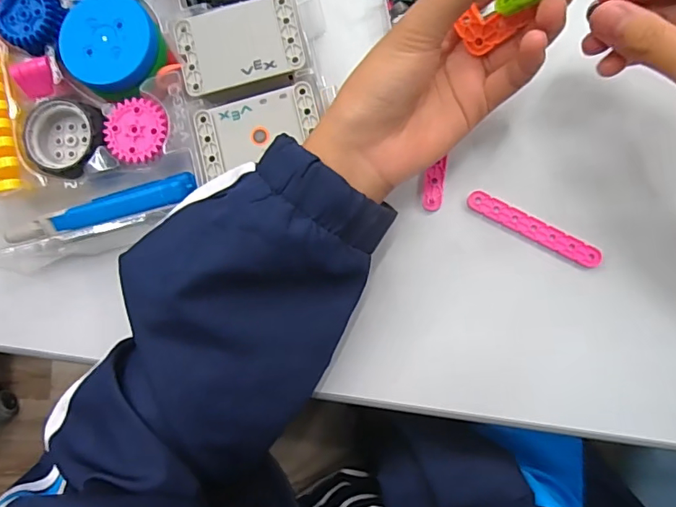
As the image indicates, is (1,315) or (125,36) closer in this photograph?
(125,36)

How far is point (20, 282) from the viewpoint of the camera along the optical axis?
0.340 meters

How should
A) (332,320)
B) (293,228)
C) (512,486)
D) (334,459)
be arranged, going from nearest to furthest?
(293,228)
(332,320)
(512,486)
(334,459)

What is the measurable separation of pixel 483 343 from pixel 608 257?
9.2 centimetres

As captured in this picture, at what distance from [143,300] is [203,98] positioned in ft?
0.424

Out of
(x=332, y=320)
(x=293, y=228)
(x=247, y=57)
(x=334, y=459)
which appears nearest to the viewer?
(x=293, y=228)

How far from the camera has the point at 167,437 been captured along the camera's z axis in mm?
258

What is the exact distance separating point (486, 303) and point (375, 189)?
112 mm

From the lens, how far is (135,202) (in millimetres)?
301

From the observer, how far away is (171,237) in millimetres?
268

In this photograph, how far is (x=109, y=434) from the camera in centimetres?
26.1

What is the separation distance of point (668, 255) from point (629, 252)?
0.073 feet

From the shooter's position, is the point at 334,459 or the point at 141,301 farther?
the point at 334,459

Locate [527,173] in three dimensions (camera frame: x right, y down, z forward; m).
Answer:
(0.121, -0.051, 0.311)

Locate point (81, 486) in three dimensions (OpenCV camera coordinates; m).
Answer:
(-0.129, 0.117, 0.243)

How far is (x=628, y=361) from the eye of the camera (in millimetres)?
299

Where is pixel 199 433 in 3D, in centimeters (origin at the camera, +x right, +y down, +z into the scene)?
(-7.4, 9.6, 26.0)

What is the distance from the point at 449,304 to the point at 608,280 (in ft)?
0.320

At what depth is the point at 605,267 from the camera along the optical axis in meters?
0.302

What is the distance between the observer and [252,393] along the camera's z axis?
0.262m

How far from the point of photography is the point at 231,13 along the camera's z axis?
301 mm

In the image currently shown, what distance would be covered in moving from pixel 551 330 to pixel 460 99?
5.95 inches

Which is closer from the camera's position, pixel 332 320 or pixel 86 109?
pixel 332 320
